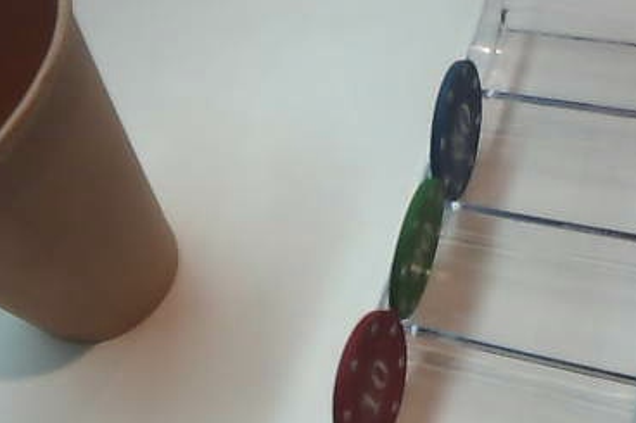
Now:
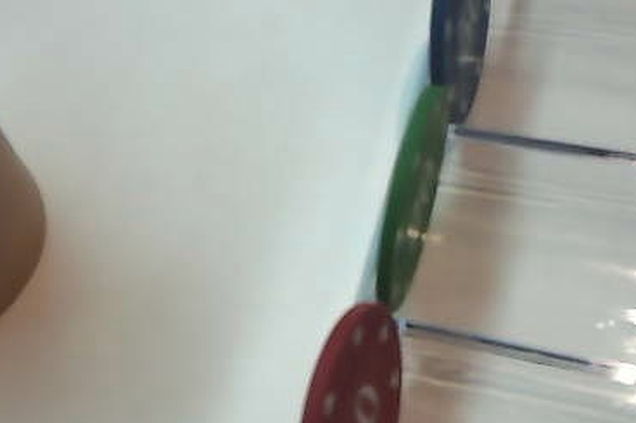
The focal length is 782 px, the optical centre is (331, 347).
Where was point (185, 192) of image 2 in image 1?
[272, 239]
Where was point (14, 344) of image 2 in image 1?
[157, 336]
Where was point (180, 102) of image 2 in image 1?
[271, 179]
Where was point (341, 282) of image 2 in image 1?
[369, 299]
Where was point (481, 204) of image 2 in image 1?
[469, 252]
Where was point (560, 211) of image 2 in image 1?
[522, 258]
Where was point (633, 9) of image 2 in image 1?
[583, 122]
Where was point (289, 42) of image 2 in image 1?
[346, 140]
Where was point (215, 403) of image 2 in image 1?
[286, 377]
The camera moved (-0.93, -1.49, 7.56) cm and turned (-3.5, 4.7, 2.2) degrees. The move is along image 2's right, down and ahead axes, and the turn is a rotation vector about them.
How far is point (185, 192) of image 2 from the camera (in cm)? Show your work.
In image 1: (272, 239)
Lens distortion: small
Corrected for the turn = (272, 239) rotated by (3.5, -4.7, -2.2) degrees = (201, 192)
Shift in x = 201 - 185 = 16 px
Pixels from centre = 201 - 331 = -130 px
Depth = (focal length * move right - pixels from centre * move ahead) / shift = (782 * (-0.93) - (-130) * 7.56) / 16 = (-727.26 - (-982.8)) / 16 = 255.54 / 16 = 16.0 cm
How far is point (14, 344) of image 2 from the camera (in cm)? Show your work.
In image 1: (157, 336)
Lens distortion: small
Corrected for the turn = (157, 336) rotated by (3.5, -4.7, -2.2) degrees = (86, 295)
Shift in x = 86 - 14 = 72 px
Pixels from centre = 86 - 331 = -245 px
Depth = (focal length * move right - pixels from centre * move ahead) / shift = (782 * (-0.93) - (-245) * 7.56) / 72 = (-727.26 - (-1852.2)) / 72 = 1124.94 / 72 = 15.6 cm
